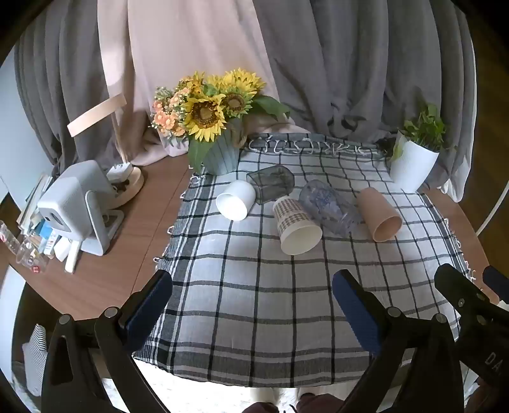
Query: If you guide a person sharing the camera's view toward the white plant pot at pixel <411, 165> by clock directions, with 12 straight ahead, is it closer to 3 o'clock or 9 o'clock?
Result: 3 o'clock
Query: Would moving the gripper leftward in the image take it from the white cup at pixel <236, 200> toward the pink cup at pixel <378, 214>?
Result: no
